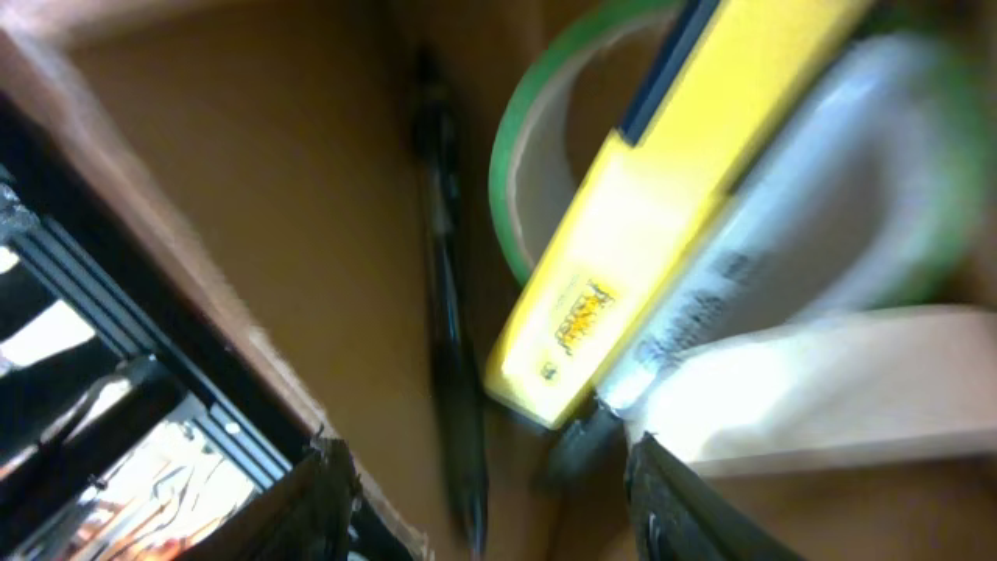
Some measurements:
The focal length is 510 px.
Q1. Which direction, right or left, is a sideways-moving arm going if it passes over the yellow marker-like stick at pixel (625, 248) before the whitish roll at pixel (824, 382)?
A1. right

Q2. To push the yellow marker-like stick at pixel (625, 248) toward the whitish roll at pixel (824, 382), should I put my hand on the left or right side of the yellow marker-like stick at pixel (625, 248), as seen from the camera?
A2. left

